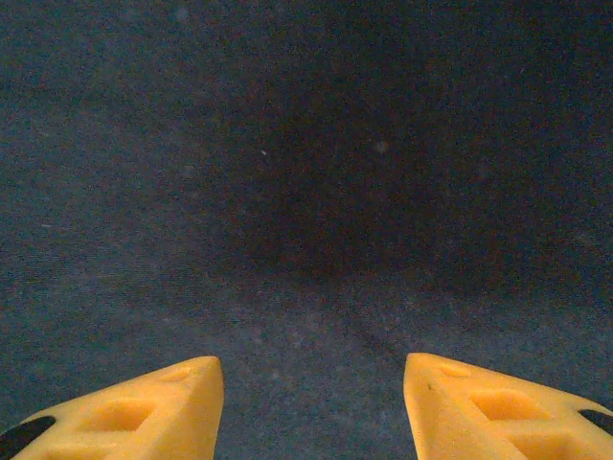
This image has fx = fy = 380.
1. Tell me the distance between the camera and the point at x=246, y=278.
12.4 centimetres
2. Tell me the distance between the camera and the point at x=486, y=39.
10.4 centimetres
3. Tell me the distance between the camera and the point at x=147, y=253.
12.8 centimetres
4. Tell me the distance between the camera and the point at x=419, y=94.
10.8 centimetres
5. Tell me the distance between the camera and the point at x=431, y=372.
7.8 centimetres
